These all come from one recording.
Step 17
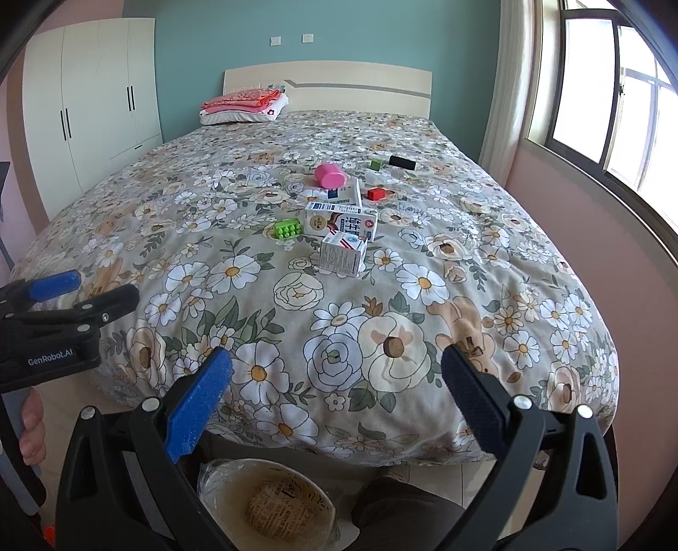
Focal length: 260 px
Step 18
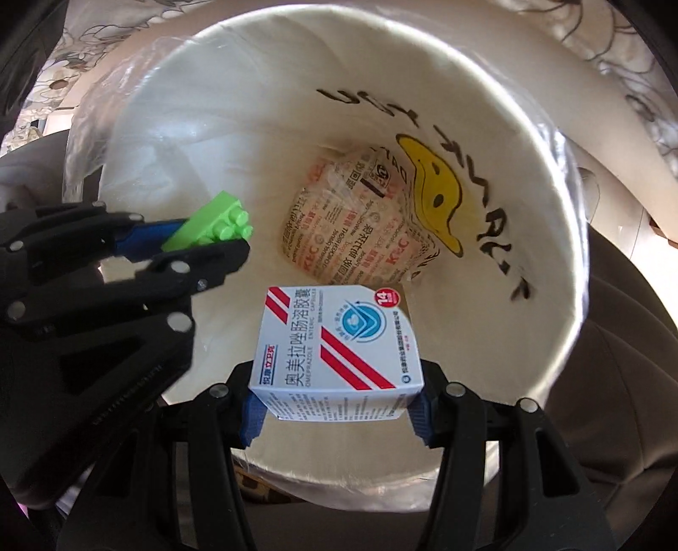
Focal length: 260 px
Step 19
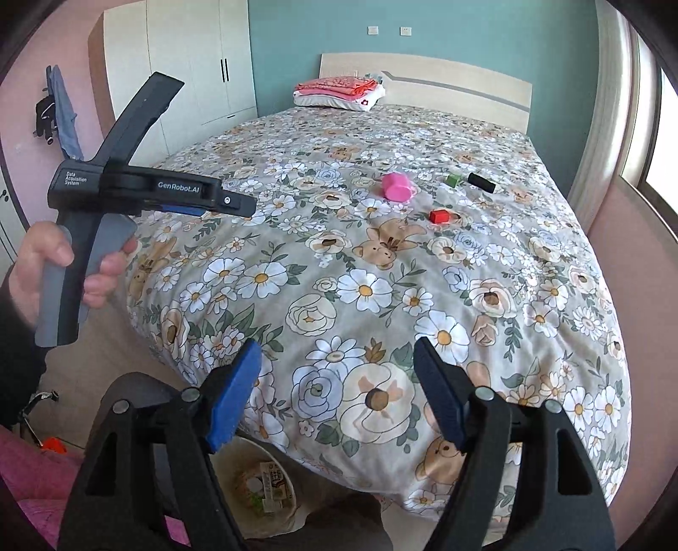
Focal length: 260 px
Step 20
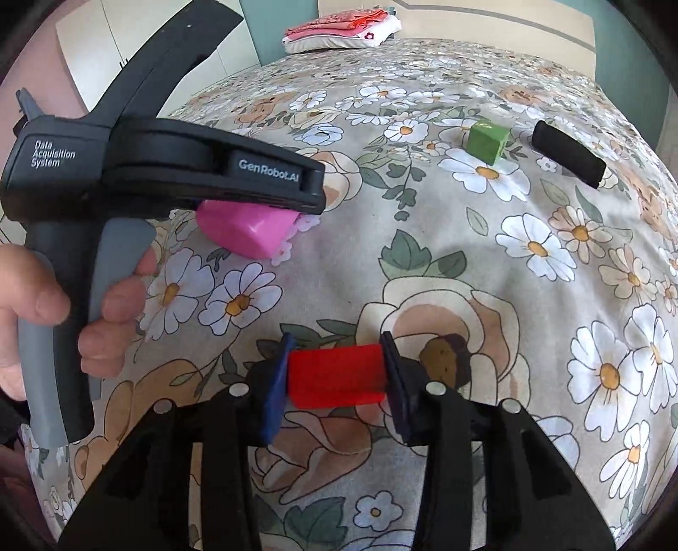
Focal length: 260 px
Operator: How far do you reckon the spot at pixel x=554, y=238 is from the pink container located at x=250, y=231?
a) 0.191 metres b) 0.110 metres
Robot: a) 0.191 metres
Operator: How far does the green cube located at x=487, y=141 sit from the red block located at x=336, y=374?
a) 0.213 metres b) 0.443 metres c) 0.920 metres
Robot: a) 0.213 metres
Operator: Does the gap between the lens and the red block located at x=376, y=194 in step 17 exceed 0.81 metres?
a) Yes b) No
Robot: b) No
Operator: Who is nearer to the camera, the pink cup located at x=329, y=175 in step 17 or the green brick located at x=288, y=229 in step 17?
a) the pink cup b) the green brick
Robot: b) the green brick
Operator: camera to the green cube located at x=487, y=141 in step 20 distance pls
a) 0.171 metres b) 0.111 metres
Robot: a) 0.171 metres
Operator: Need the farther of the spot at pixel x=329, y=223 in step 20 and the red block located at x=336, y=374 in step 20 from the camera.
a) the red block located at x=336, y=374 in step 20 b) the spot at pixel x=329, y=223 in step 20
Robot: b) the spot at pixel x=329, y=223 in step 20
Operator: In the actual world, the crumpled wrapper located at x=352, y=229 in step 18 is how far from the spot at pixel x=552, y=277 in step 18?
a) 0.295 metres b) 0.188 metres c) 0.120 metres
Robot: a) 0.295 metres
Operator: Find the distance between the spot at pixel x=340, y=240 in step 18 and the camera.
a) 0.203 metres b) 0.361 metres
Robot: b) 0.361 metres
